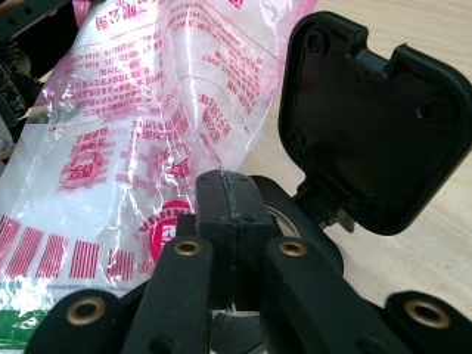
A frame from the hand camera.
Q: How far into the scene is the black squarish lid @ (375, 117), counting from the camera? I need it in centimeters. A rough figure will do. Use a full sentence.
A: The black squarish lid @ (375, 117) is at a depth of 11cm.
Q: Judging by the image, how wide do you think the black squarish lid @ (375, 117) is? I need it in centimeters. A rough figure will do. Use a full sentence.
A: For the black squarish lid @ (375, 117), the width is 7cm.
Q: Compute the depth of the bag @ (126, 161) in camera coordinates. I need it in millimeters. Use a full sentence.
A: In camera coordinates, the bag @ (126, 161) has a depth of 130mm.
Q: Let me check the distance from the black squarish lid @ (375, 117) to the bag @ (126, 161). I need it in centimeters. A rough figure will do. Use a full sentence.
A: The black squarish lid @ (375, 117) and the bag @ (126, 161) are 9cm apart.
